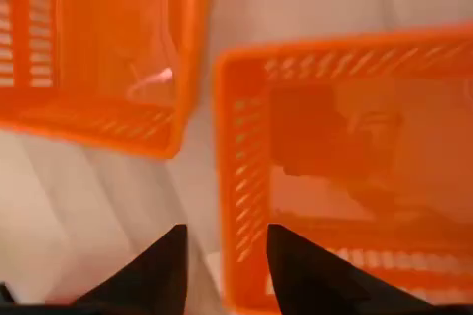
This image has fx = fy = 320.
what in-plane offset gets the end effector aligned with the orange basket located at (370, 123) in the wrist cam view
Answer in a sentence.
Centering the claw on the orange basket located at (370, 123) means moving it 2.8 inches to the right and 1.1 inches up.
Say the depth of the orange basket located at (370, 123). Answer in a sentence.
The picture puts the orange basket located at (370, 123) at a depth of 6.1 inches.
